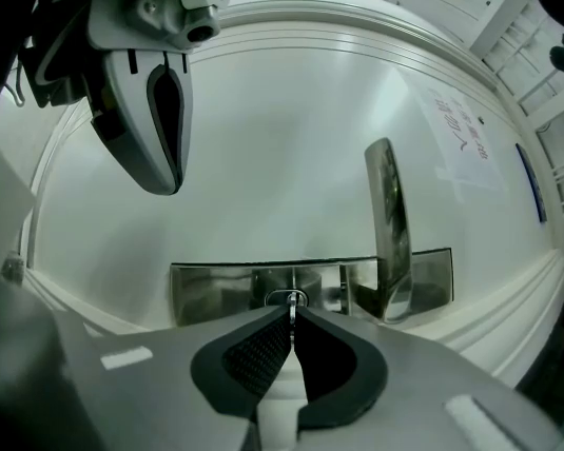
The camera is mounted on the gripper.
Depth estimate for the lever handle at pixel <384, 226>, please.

3.8 inches

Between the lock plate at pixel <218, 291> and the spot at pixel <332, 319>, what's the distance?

4.3 inches

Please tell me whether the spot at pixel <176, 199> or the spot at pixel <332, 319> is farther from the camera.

The spot at pixel <176, 199>

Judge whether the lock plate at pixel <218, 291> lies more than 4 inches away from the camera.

Yep

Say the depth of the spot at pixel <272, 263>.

6.0 inches

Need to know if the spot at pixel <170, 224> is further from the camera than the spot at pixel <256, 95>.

Nope

